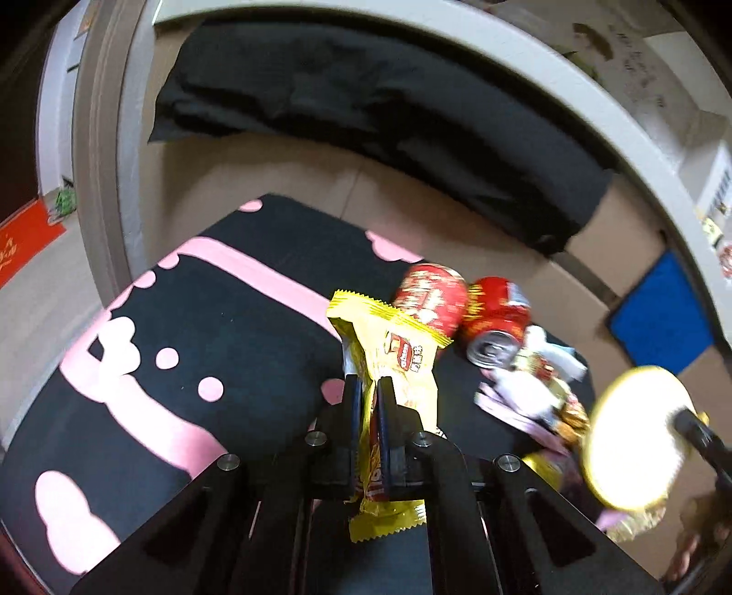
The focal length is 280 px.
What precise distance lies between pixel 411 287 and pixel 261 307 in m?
0.13

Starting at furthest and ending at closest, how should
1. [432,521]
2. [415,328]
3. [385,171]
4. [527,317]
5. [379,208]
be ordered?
[379,208] → [385,171] → [527,317] → [415,328] → [432,521]

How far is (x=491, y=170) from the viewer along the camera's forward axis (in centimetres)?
25.8

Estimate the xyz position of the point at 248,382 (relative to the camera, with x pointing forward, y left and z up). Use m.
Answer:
(0.187, 0.086, -0.053)

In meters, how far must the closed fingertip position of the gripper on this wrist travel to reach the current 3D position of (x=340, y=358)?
0.10

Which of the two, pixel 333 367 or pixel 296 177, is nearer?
pixel 333 367

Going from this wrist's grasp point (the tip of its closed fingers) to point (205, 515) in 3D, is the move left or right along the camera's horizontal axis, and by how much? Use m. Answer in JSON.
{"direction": "left", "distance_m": 0.037}

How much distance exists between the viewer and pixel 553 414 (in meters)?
0.24

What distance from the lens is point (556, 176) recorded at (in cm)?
23.4

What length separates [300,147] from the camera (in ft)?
1.10

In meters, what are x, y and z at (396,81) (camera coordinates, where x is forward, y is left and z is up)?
(0.222, -0.030, 0.238)

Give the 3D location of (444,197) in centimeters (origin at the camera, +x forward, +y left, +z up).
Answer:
(32.9, -9.8, 14.3)

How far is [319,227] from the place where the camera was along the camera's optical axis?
0.35 metres

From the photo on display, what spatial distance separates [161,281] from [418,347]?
0.23m

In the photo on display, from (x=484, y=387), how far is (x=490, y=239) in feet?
0.65

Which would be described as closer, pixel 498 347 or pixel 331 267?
pixel 498 347

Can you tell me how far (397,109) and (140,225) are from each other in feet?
2.11

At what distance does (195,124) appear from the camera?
0.970 feet

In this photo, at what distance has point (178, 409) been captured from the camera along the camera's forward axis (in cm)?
15.1

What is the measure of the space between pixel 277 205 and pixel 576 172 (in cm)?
38.6

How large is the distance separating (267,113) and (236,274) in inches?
8.70

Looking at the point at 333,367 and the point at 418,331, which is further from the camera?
the point at 333,367

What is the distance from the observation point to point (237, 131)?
0.31 m

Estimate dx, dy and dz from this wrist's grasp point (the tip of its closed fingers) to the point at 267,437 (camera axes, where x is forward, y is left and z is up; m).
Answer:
(0.034, 0.066, -0.050)

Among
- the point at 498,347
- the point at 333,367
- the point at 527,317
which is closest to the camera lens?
the point at 333,367

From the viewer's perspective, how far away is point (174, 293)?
0.21m

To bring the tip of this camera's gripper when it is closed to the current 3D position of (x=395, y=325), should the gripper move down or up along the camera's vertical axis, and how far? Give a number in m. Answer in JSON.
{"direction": "up", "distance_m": 0.027}
